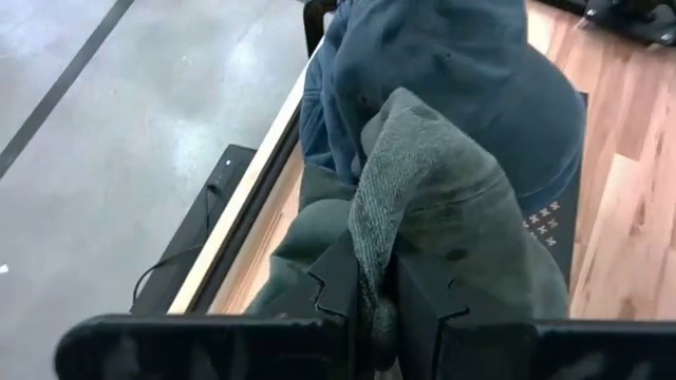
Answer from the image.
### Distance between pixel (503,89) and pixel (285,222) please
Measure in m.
0.325 m

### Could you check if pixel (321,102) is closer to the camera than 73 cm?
yes

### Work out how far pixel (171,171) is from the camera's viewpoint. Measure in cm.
137.0 cm

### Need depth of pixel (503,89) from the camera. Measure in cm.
19.4 cm

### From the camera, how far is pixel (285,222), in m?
0.456 m

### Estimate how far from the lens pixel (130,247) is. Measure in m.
1.287 m

